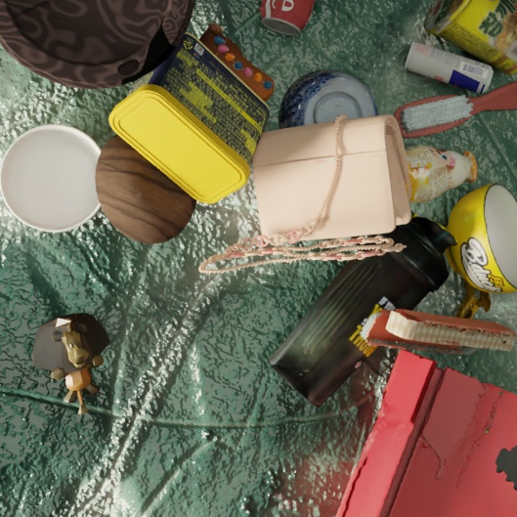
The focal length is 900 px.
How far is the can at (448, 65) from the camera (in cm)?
98.8
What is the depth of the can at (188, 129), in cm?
88.1
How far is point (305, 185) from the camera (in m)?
0.791
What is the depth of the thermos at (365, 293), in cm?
93.0
